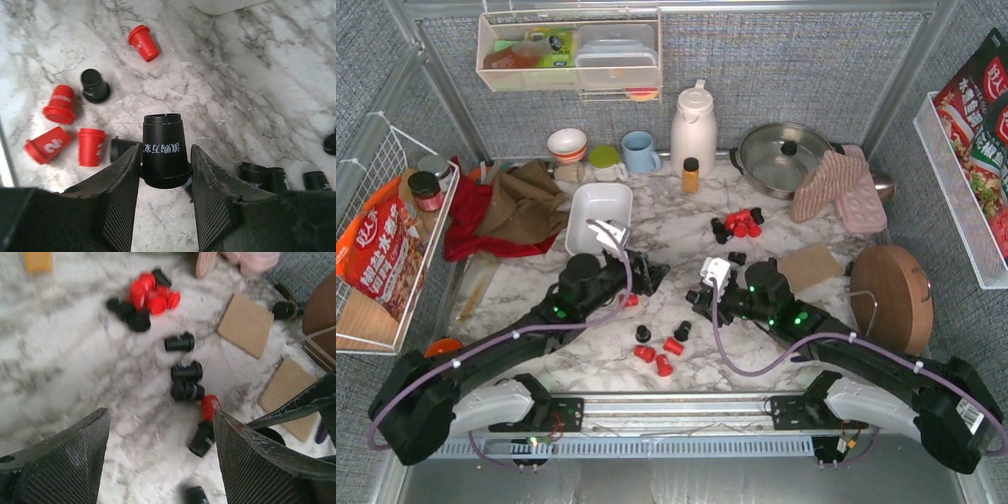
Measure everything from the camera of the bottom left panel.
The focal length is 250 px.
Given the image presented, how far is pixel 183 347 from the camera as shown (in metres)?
0.41

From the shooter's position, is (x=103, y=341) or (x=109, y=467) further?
(x=103, y=341)

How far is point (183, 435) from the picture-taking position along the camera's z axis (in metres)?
0.35

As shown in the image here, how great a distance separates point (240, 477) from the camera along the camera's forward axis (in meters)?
0.10

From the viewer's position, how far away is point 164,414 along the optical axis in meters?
0.36

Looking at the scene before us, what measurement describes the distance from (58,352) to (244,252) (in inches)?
18.72

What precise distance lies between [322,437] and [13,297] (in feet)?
1.82

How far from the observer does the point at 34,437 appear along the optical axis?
0.947ft

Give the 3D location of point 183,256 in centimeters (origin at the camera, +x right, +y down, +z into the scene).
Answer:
(3.5, -28.1, 58.4)

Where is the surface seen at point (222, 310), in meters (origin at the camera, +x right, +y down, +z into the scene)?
(0.114, -0.140, 0.528)

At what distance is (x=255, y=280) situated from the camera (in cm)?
63.5

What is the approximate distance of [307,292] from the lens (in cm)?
67.4

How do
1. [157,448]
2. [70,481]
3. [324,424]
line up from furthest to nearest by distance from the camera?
1. [157,448]
2. [324,424]
3. [70,481]

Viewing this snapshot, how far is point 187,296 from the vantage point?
51.5 centimetres

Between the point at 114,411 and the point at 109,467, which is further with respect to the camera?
the point at 114,411

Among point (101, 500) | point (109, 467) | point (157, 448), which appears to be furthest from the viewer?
point (157, 448)

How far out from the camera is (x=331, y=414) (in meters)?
0.22

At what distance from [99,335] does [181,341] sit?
0.425ft

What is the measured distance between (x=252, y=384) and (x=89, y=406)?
0.28m

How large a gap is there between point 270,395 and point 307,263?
0.42 meters

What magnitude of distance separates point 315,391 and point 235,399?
0.744 feet

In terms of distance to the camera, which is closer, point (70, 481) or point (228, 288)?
point (70, 481)

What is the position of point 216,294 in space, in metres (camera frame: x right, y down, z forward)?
(0.104, -0.180, 0.550)
